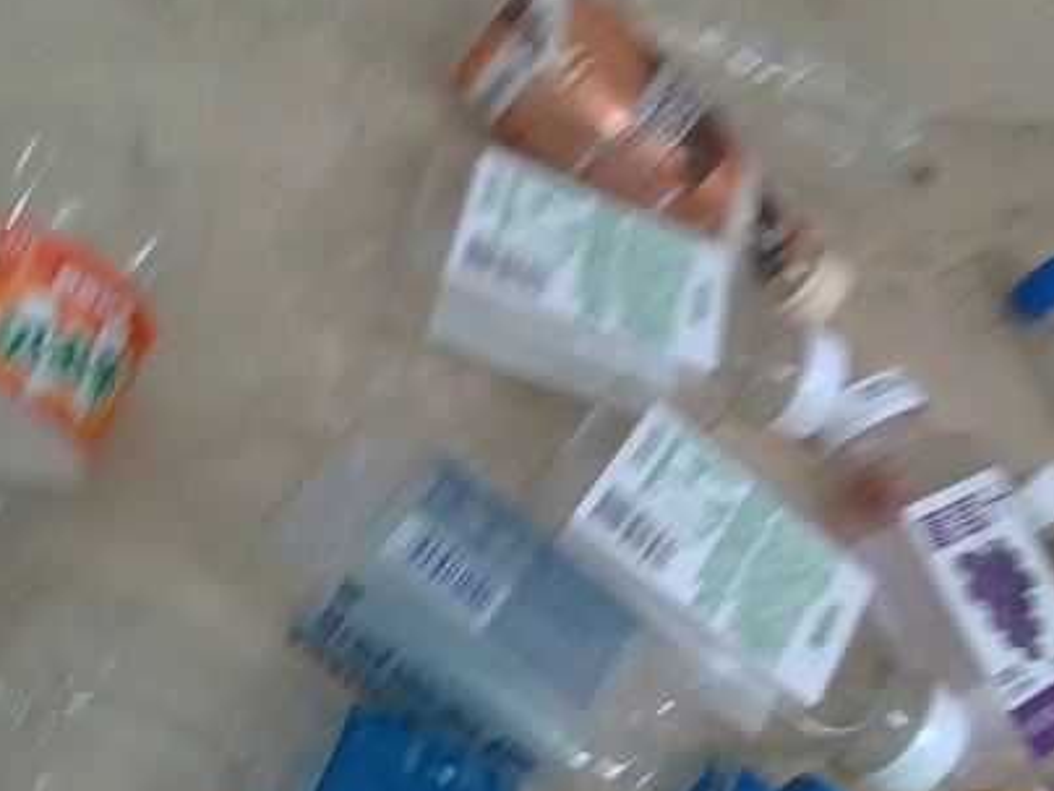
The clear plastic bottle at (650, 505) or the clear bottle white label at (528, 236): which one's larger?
The clear plastic bottle.

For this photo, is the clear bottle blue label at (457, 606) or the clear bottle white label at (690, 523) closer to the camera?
The clear bottle blue label.

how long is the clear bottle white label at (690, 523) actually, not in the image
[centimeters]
About 9.3 centimeters.

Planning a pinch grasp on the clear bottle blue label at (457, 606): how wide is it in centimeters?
About 7.3 centimeters.

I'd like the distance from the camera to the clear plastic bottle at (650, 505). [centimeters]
About 30.5 centimeters.

